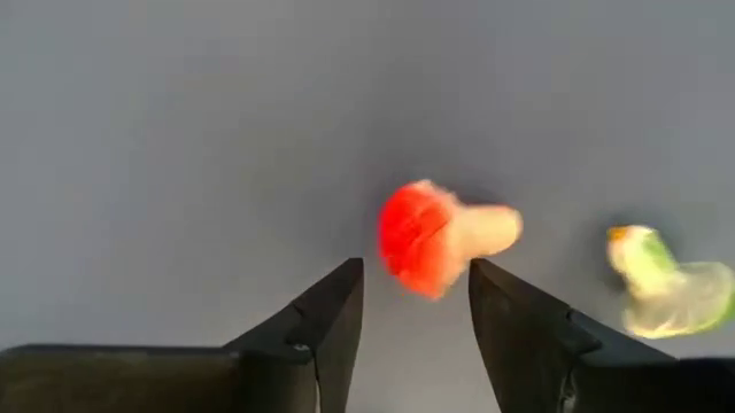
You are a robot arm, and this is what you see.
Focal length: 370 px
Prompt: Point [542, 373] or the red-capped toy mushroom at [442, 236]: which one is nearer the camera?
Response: Point [542, 373].

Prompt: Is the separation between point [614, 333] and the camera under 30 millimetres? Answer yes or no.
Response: No.

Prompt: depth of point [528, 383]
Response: 7.2 centimetres.

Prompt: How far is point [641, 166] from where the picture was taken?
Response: 14.7 centimetres.

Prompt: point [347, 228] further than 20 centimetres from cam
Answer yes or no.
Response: No.

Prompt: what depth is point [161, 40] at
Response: 11.3 centimetres.

